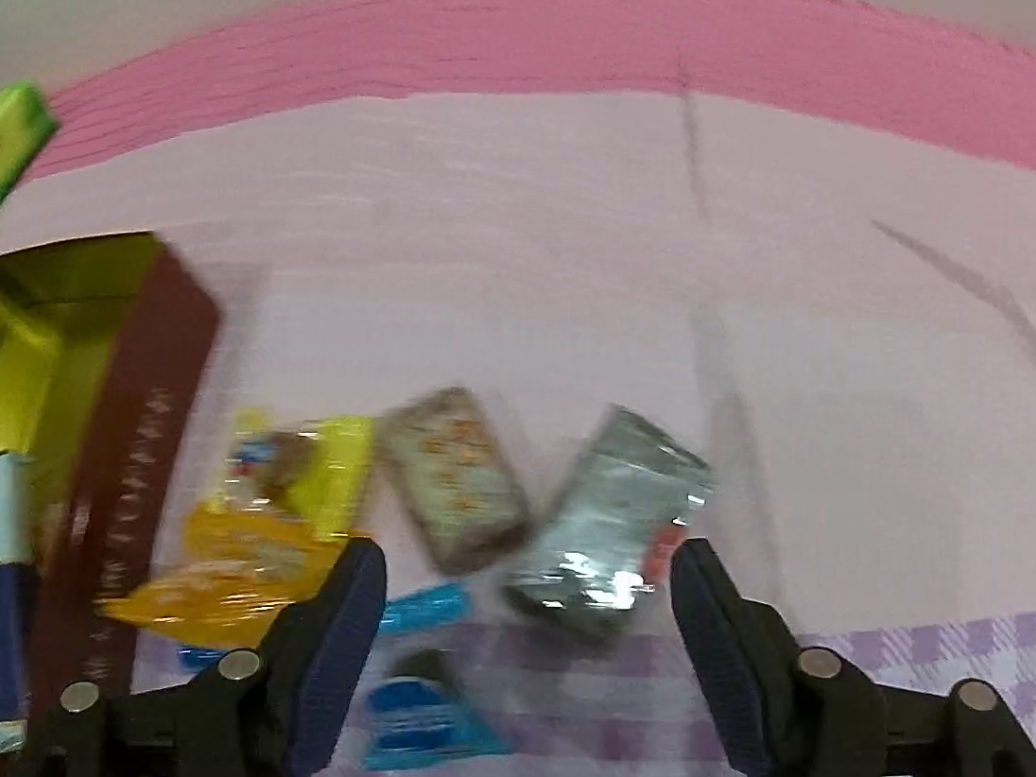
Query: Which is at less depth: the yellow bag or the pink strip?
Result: yellow bag
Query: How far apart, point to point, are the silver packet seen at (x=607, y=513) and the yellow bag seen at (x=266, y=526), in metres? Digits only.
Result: 0.101
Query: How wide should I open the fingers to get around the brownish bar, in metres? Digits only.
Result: 0.032
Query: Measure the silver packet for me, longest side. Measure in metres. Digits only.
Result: 0.059
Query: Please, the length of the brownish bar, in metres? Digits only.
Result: 0.053
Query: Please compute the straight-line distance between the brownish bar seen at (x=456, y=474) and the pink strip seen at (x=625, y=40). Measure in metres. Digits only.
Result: 0.274
